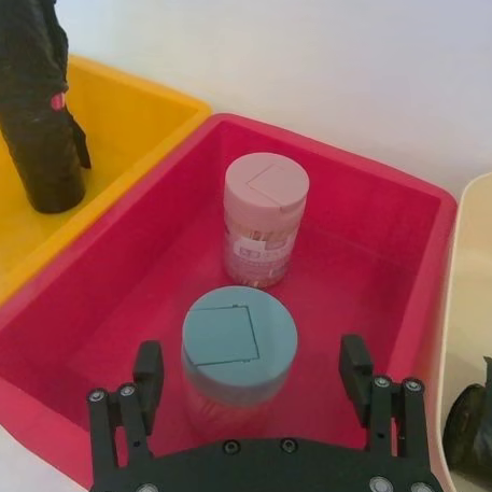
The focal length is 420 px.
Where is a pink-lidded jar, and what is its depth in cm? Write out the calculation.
Position in the image: (263, 221)
Edge pixels: (224, 211), (299, 227)
Span in pixels = sqrt((299 - 224)^2 + (227 - 211)^2) = 77 px
Actual span ≈ 4.7 cm
Depth = focal length * actual span / span in pixels = 420 * 4.7 / 77 = 25.6 cm
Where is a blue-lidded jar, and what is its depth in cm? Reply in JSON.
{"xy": [239, 345], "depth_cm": 17.5}
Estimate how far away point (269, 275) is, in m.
0.28
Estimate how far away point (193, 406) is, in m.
0.20
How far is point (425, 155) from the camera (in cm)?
35.1
